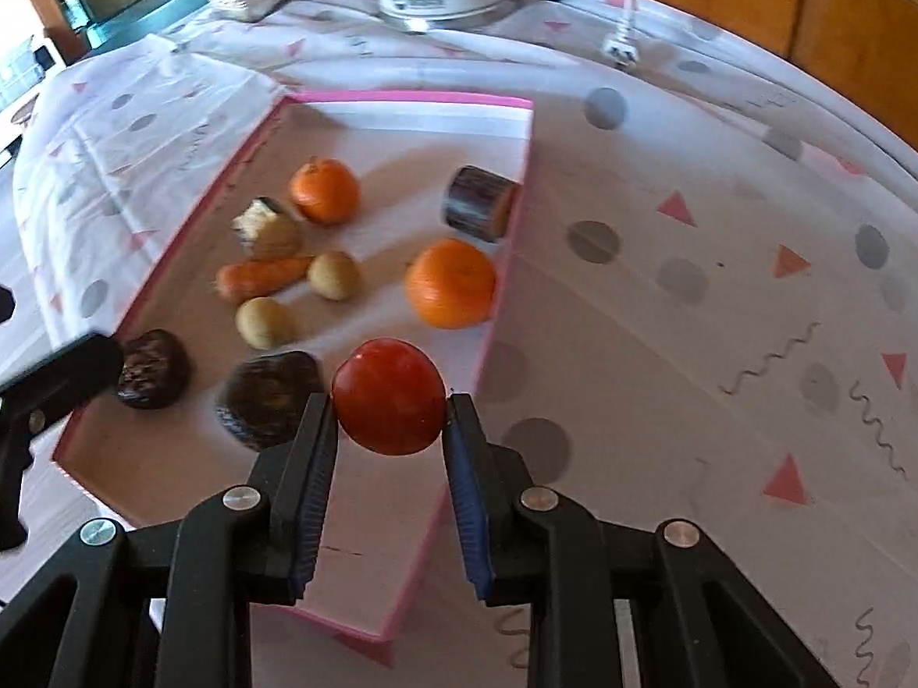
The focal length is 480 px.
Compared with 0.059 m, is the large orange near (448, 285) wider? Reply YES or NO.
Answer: NO.
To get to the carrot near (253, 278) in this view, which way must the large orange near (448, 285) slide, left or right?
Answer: Left.
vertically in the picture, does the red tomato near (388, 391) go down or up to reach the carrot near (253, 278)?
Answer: Up.
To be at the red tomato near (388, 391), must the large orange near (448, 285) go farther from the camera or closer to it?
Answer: Closer.
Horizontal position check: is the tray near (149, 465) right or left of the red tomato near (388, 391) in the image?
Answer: Left.
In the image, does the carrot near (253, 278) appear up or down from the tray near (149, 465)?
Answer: Up.
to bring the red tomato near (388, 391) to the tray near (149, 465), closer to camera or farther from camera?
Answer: Farther.
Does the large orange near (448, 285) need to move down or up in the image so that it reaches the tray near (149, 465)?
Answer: Down.
